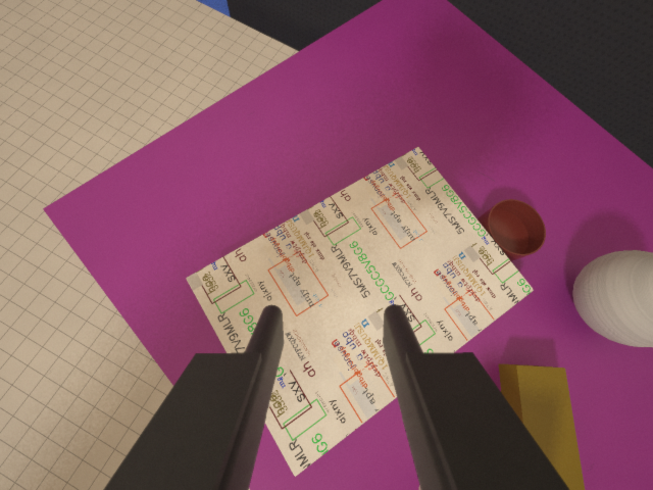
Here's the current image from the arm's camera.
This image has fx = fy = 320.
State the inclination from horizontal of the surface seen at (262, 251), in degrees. 0
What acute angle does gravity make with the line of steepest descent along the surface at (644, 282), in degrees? 54
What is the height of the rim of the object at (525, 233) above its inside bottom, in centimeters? 1.8
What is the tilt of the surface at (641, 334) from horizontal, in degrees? 67
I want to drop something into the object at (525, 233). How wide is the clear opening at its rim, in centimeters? 4.4
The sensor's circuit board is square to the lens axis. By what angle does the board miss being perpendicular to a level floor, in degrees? 72
